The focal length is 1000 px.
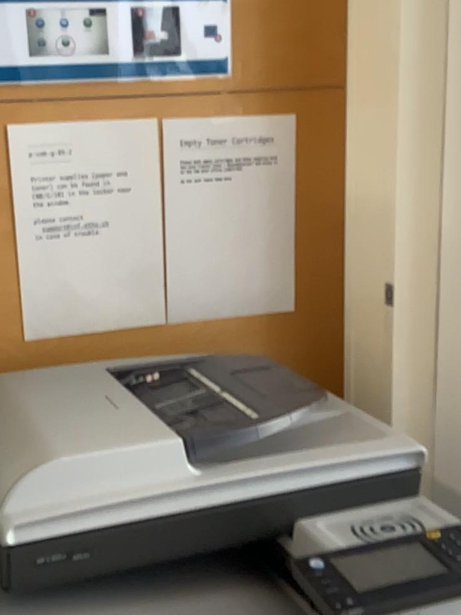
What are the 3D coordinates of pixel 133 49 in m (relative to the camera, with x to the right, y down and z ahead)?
(-0.13, -0.35, 1.37)

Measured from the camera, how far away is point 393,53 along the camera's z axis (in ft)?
4.33

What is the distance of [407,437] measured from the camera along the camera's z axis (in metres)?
1.34

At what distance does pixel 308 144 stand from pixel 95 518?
0.70 m

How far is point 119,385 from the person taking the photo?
1190 millimetres

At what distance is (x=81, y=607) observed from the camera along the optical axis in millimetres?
1040

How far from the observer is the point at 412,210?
51.5 inches

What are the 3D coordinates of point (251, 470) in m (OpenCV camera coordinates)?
(0.02, 0.17, 1.05)

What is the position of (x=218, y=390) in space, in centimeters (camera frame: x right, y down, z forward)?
(-1, 10, 117)

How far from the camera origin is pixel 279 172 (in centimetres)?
149

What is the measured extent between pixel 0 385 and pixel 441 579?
550mm

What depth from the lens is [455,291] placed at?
1.30m

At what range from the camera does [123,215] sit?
141 cm

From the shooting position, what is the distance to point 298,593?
1.07 m
